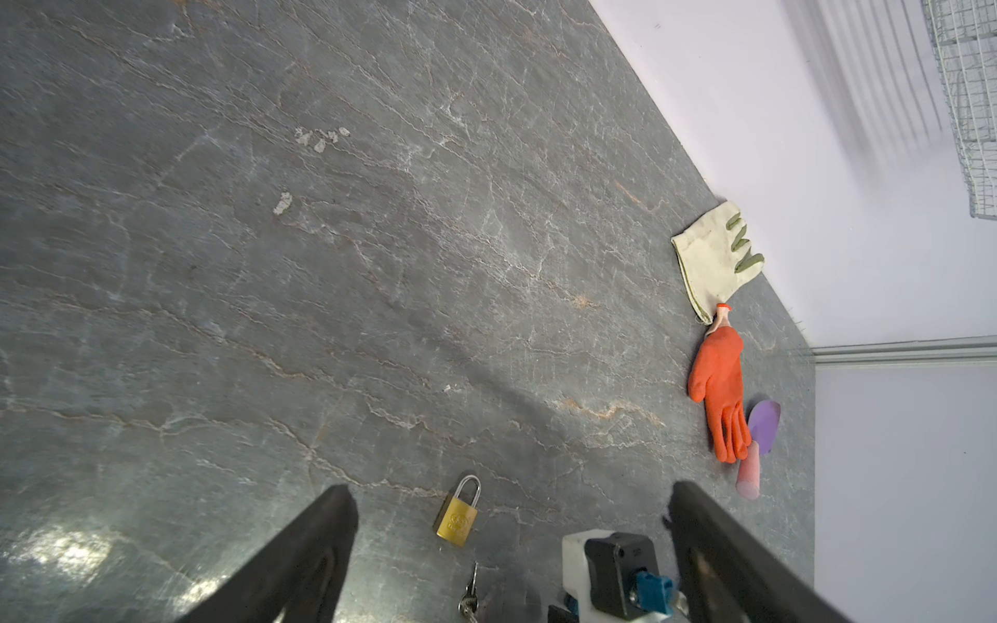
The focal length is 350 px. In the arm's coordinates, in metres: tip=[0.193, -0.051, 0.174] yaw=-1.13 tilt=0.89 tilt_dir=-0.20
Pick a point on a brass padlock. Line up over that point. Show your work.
Brass padlock: pixel (455, 520)
Where the gripper would land: (346, 439)
Gap right in the image ≈ 0.075 m
Gap up in the image ≈ -0.056 m
Image right, in the arm's axes = (cos(yaw), sin(yaw)) = (cos(-1.13), sin(-1.13)) = (0.427, -0.904)
Image up, in the arm's axes = (-sin(yaw), cos(yaw)) = (0.904, 0.427)
Move = gap right × image right + gap up × image up = 0.075 × (0.427, -0.904) + (-0.056) × (0.904, 0.427) = (-0.019, -0.092) m
New position = tip + move = (0.193, -0.051) + (-0.019, -0.092) = (0.174, -0.143) m
Distance to move = √((-0.019)² + (-0.092)²) = 0.094 m
Already lined up (within 0.02 m)? 0.094 ≥ 0.02, so no
